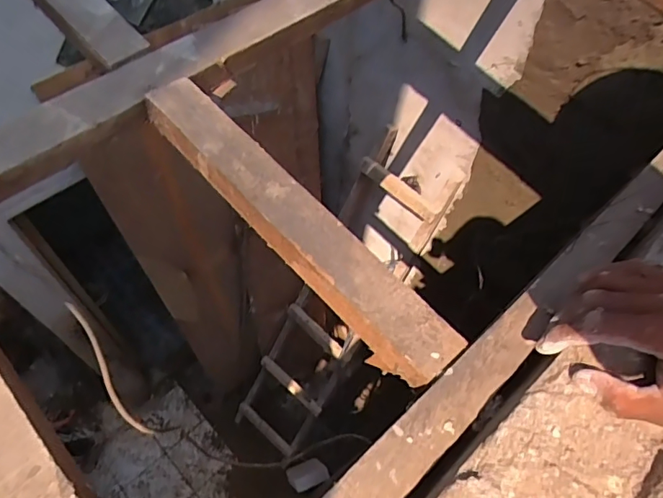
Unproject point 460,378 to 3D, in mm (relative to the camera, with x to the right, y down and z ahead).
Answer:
(103, 104, 400)

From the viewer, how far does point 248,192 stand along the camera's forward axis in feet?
1.609

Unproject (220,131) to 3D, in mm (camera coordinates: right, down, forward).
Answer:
(-117, -124, 524)

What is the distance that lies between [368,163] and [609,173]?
801 millimetres

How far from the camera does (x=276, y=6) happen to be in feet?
2.109

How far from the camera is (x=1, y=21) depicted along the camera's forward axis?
1242mm

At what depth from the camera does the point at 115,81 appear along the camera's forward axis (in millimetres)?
548

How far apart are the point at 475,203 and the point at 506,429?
1554mm

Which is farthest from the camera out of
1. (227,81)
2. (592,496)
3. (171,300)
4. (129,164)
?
(171,300)

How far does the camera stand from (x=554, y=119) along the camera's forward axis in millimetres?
1381

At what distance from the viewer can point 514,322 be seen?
0.435 m

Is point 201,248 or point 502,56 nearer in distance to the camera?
point 502,56

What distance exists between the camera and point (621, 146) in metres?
1.524

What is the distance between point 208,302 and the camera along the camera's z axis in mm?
2375

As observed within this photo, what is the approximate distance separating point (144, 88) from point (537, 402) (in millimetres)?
498

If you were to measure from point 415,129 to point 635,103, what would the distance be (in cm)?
69.8

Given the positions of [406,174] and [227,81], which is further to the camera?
[406,174]

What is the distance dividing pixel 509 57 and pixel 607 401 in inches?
48.72

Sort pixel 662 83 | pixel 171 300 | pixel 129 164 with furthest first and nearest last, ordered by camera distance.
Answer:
pixel 171 300
pixel 129 164
pixel 662 83

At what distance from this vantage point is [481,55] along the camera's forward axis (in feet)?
4.560

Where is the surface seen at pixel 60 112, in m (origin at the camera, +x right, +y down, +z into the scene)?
(-0.287, -0.144, 0.525)

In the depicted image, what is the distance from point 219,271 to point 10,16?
1.285m
